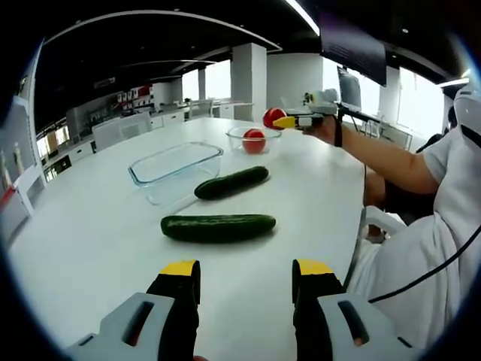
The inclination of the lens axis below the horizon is 30°.
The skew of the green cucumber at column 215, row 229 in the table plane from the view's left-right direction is 4°.
